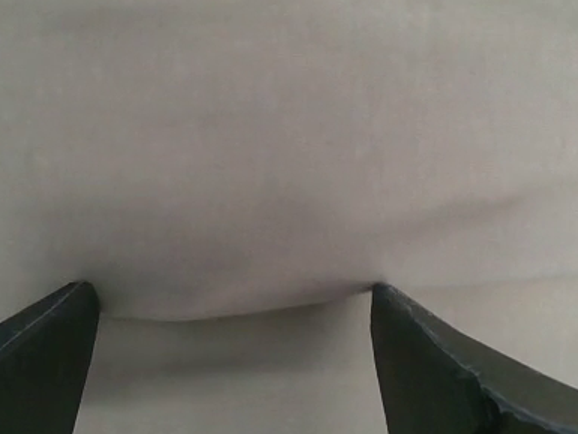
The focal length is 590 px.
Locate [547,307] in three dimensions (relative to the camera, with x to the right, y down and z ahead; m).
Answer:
(0.077, 0.027, 0.179)

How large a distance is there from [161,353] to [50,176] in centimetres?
5.5

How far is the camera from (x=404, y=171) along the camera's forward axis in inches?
6.29

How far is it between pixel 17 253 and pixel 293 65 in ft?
0.272

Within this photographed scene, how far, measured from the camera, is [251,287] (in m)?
0.158

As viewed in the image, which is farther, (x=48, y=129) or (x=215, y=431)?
(x=215, y=431)

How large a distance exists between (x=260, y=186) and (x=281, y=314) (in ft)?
0.119

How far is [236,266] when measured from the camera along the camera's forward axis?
155 millimetres

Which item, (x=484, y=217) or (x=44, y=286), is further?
(x=484, y=217)

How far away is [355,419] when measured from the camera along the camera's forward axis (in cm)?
17.4

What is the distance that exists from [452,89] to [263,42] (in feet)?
0.172

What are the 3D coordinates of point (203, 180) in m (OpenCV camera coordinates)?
(-0.022, -0.009, 0.149)

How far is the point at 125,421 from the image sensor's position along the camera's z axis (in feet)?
0.520

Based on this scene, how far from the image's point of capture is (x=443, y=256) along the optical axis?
168 mm

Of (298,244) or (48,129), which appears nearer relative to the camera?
(48,129)

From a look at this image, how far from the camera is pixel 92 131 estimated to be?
139 mm

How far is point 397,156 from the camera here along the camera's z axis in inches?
6.23

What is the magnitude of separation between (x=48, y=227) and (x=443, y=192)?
0.343 ft

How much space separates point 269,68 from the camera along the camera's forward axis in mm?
146

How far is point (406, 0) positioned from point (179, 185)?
0.075 metres

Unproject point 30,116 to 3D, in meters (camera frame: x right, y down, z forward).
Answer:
(-0.061, -0.024, 0.135)
